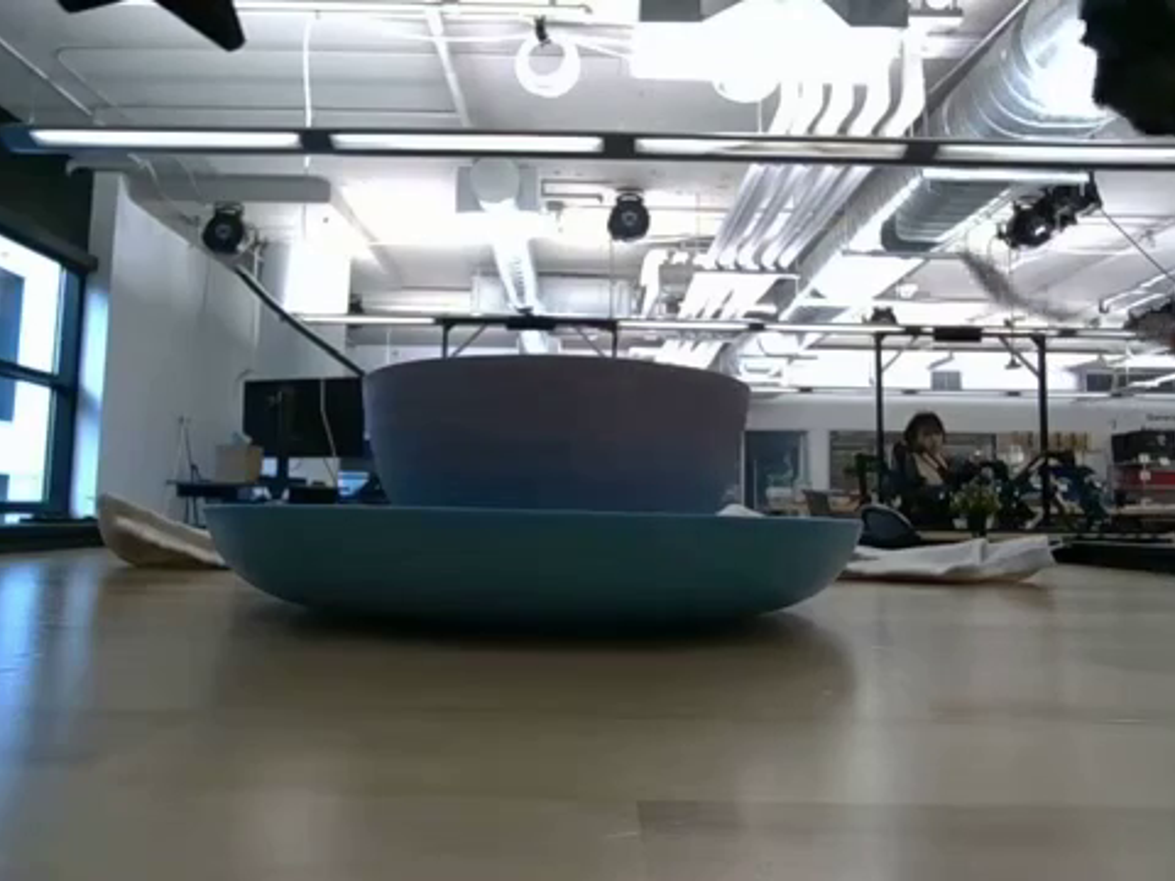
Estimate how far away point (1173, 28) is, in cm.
27.0
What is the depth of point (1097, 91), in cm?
29.7
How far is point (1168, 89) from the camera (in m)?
0.291
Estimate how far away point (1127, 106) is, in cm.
30.7
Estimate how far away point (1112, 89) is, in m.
0.298
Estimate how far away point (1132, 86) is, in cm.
29.4
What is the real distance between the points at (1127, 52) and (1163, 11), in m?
0.037
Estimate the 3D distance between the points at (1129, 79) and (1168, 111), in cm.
2.7
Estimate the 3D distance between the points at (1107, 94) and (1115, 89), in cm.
0.5
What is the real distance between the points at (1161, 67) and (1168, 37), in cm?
1.0
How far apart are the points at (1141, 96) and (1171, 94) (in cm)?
0.9
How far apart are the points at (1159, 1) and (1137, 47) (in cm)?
4.1
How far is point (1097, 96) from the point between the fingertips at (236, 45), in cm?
43.9
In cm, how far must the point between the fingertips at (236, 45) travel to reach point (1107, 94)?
44.2
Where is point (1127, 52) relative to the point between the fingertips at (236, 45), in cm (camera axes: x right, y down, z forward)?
36.4, 11.3, -22.5
